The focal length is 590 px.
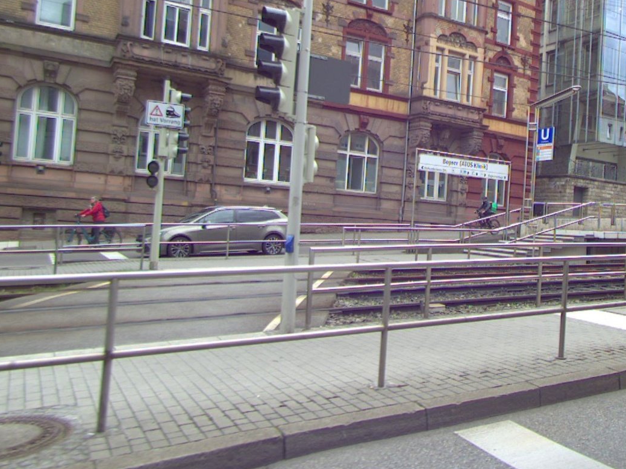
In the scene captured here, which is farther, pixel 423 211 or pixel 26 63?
pixel 423 211

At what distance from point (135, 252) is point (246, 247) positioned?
3420 mm

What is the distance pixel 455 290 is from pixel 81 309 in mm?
6019

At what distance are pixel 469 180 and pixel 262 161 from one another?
10.5 meters

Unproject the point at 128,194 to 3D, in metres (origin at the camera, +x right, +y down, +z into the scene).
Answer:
(-6.56, -1.44, 22.56)

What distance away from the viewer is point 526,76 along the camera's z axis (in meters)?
30.2

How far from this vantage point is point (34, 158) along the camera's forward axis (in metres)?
21.5

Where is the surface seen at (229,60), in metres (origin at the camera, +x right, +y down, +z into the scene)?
(-3.24, -6.60, 23.75)

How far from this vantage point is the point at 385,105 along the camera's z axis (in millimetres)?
26650

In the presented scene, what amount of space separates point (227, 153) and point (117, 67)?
4930mm

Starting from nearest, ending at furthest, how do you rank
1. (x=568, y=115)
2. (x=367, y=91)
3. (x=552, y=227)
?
(x=552, y=227) → (x=367, y=91) → (x=568, y=115)

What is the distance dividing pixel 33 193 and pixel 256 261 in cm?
1093

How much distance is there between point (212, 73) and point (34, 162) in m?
6.67

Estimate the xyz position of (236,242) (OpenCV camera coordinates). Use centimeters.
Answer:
(-213, 22, 1756)

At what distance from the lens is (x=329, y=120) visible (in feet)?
84.2

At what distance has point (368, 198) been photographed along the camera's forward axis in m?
27.0

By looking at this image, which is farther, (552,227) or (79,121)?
(79,121)

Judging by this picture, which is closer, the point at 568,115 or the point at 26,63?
the point at 26,63

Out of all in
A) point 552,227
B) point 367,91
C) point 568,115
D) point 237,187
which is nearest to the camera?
point 552,227

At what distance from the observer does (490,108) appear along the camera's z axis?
97.4 ft

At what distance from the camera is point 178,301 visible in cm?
849

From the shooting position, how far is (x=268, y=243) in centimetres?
1798

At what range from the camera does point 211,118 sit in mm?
23480
